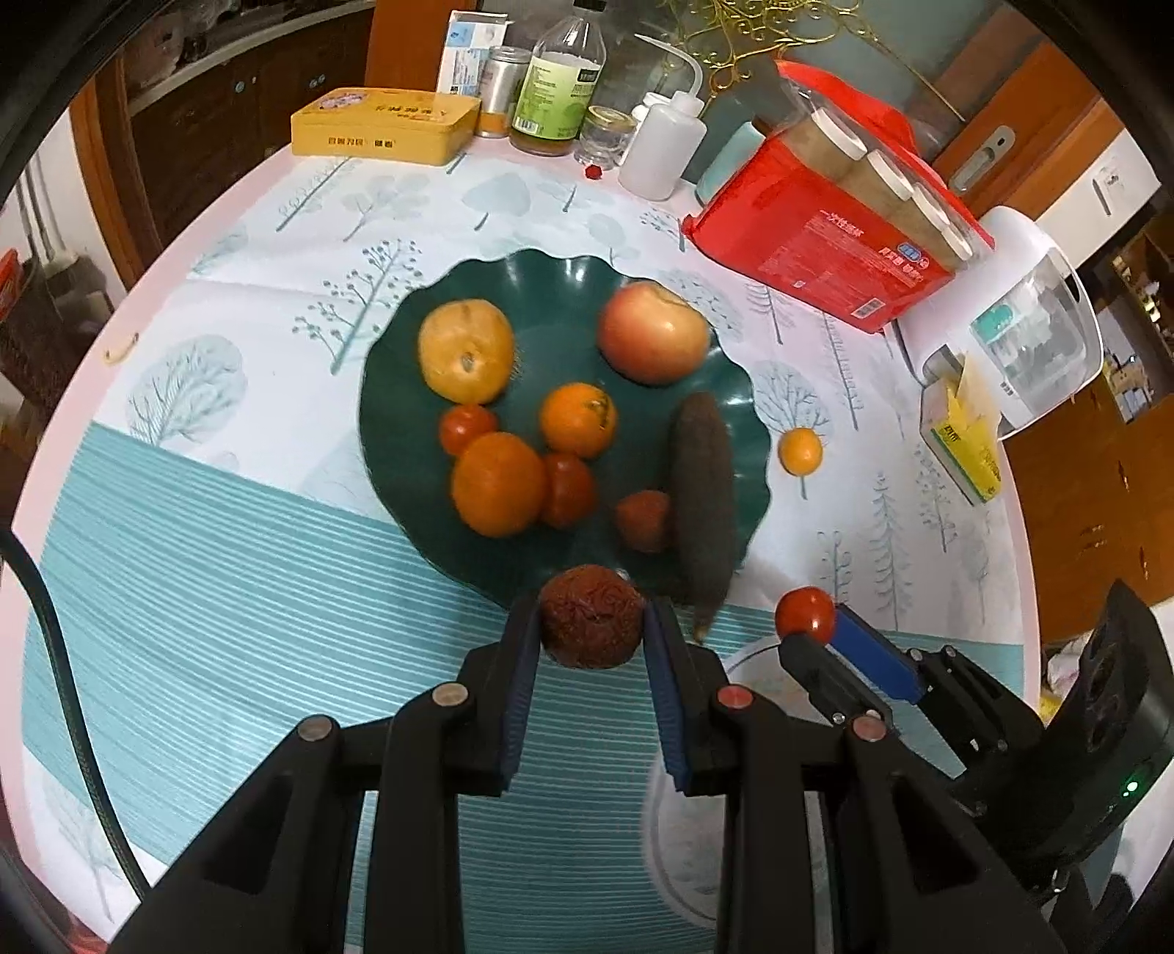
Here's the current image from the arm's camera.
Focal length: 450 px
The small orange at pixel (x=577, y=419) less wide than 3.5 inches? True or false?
True
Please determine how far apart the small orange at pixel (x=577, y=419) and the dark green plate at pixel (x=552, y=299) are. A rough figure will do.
That's roughly 5 inches.
